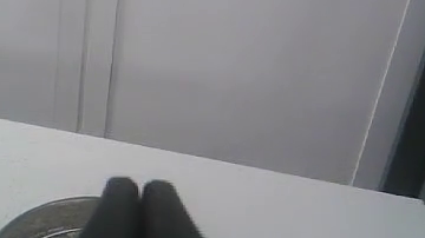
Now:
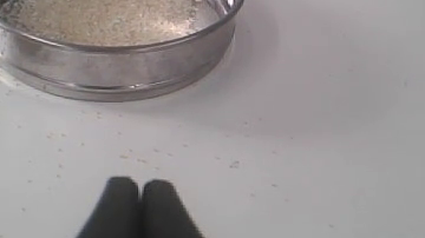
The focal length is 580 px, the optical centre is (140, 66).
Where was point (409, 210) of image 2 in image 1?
out of view
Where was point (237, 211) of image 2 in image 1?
out of view
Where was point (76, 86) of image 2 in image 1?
out of view
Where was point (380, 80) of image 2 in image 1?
out of view
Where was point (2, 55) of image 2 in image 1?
out of view
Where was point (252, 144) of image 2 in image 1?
out of view
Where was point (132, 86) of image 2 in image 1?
out of view
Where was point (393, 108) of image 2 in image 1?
out of view
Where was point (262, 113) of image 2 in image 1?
out of view
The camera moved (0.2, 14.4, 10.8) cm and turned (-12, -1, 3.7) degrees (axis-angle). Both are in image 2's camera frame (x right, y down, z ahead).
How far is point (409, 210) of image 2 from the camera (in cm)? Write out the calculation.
Match in image 1: out of view, so can't triangulate
Estimated depth ≈ 32.5 cm
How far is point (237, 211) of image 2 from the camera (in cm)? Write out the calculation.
Match in image 1: out of view, so can't triangulate
Estimated depth ≈ 32.0 cm
